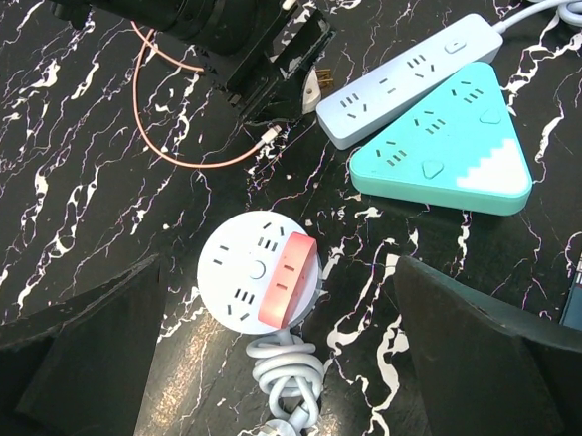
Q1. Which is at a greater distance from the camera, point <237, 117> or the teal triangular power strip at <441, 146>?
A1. point <237, 117>

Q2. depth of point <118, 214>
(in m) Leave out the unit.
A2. 0.382

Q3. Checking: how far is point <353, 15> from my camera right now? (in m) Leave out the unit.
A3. 0.406

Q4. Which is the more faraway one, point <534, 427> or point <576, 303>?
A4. point <576, 303>

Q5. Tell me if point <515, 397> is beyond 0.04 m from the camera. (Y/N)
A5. Y

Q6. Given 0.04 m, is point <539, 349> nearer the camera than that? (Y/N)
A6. N

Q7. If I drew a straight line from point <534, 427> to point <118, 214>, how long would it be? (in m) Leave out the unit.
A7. 0.381

